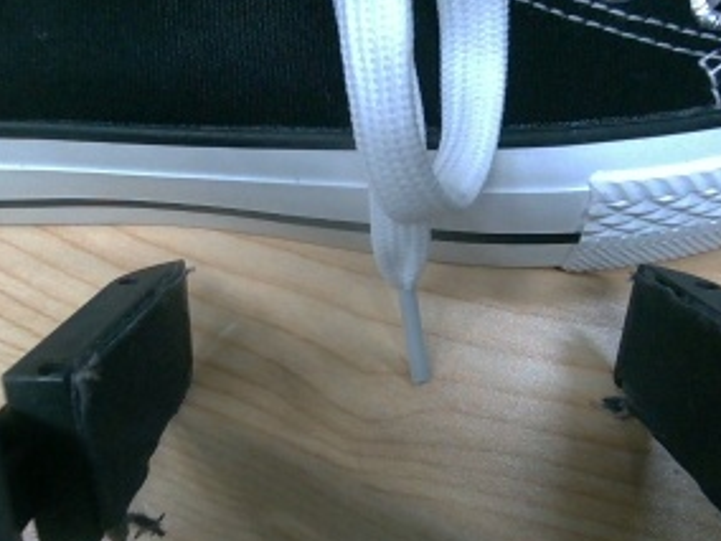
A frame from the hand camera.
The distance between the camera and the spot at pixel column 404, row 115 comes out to 69 mm.
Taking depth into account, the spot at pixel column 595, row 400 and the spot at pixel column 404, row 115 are 66 mm apart.
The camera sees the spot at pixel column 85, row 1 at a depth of 82 mm.
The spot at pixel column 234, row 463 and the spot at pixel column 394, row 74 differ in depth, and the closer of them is the spot at pixel column 394, row 74.
